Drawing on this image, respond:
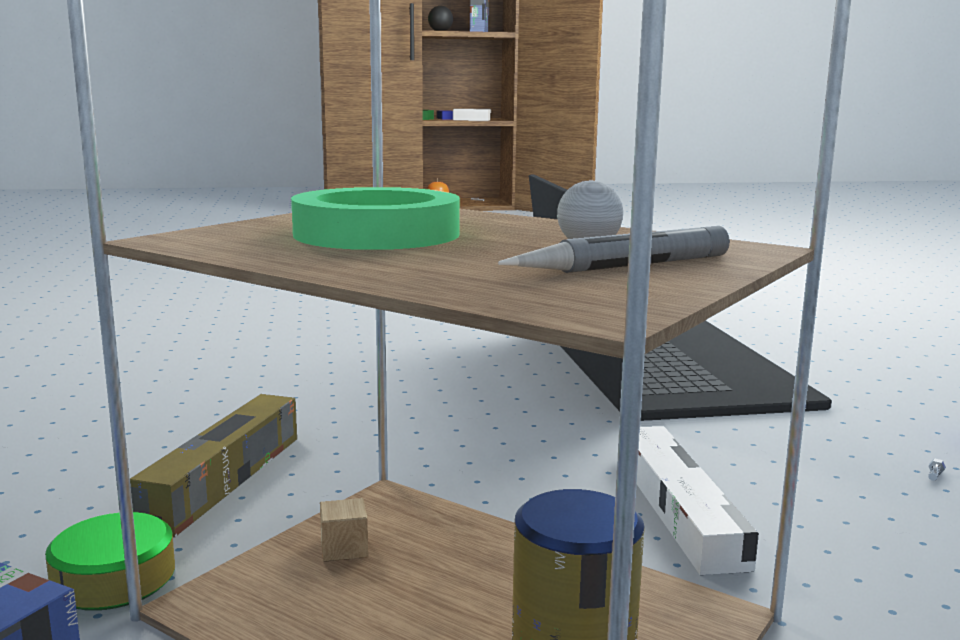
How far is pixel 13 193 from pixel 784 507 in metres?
2.711

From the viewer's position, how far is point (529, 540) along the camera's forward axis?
495 millimetres

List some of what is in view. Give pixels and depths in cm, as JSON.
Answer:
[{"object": "box", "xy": [694, 507], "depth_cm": 70.6}, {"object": "can", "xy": [103, 562], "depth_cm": 61.4}]

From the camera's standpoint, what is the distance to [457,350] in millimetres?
1216

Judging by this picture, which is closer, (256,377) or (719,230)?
(719,230)

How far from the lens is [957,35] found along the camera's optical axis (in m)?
3.229

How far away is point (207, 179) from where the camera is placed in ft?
9.518

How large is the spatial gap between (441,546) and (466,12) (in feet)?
6.812

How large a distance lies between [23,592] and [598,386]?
27.42 inches

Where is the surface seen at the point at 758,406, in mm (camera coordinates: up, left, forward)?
(-95, -307, 993)

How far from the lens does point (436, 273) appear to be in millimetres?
470

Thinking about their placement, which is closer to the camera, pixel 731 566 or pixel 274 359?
pixel 731 566

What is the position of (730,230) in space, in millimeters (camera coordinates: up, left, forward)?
(219, -614, 2205)

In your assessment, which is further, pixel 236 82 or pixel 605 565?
pixel 236 82

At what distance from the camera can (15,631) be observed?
0.471 m

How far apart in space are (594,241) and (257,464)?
19.04 inches

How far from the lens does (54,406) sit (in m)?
0.996

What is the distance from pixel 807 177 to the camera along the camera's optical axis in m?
3.269
